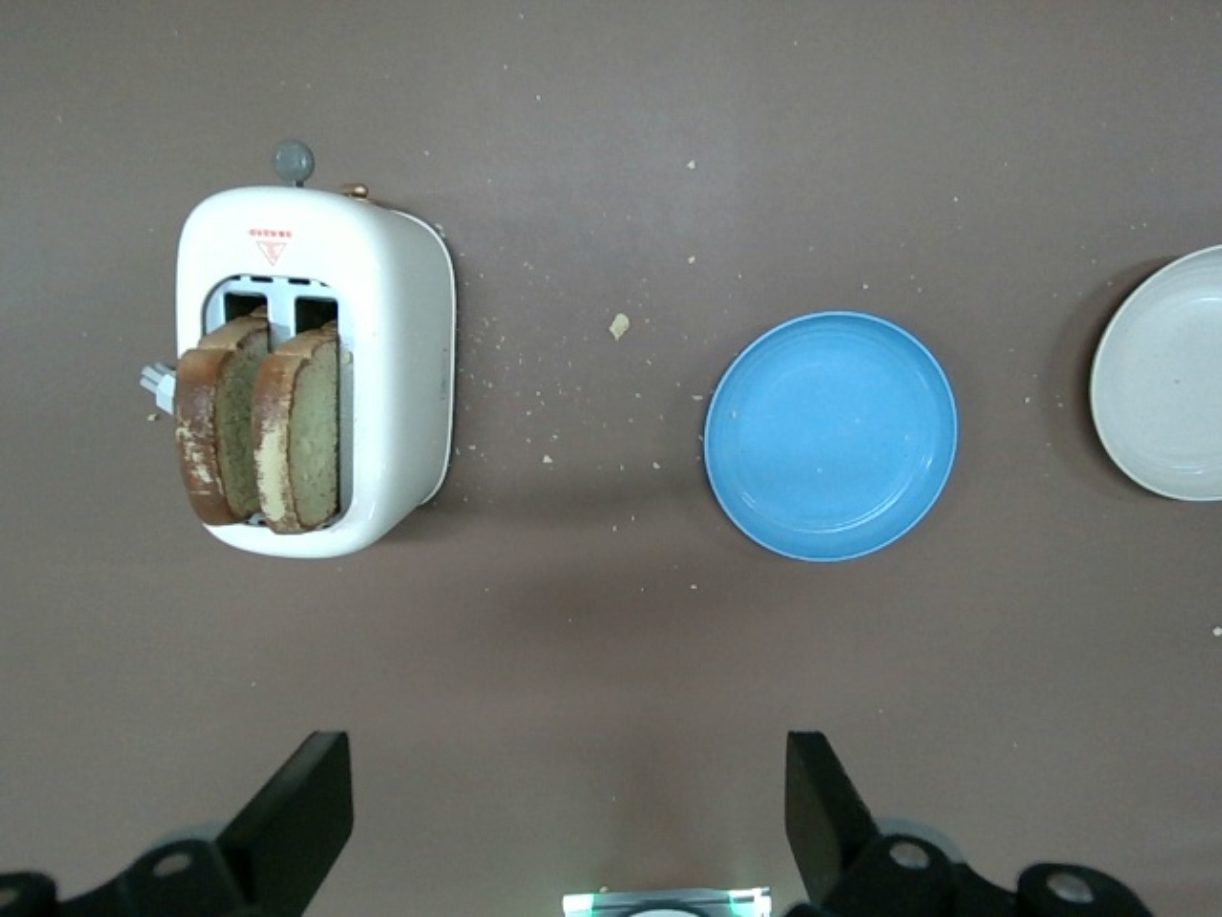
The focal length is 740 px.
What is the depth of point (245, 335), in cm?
40.2
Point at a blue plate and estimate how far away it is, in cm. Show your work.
Position in the image: (833, 425)
Edge pixels: (705, 436), (955, 436)
Apparent size = 955 - 705 = 250 px
Real size: about 19.6 cm
Distance = focal length * real size / apparent size = 740 * 19.6 / 250 = 58.0 cm
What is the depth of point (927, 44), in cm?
53.8
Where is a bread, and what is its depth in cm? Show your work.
Position in the image: (214, 386)
Edge pixels: (212, 524), (224, 326)
Apparent size = sqrt((224 - 212)^2 + (524 - 326)^2) = 198 px
Real size: about 10.7 cm
Distance = focal length * real size / apparent size = 740 * 10.7 / 198 = 40.0 cm
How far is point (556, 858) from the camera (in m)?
0.69
